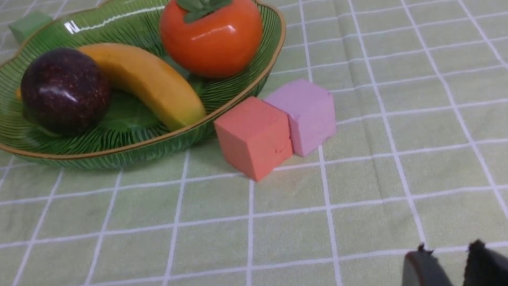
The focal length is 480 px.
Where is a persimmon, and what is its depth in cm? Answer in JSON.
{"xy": [211, 19], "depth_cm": 36.0}
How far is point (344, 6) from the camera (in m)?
0.460
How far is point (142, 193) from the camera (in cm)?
32.4
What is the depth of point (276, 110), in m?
0.305
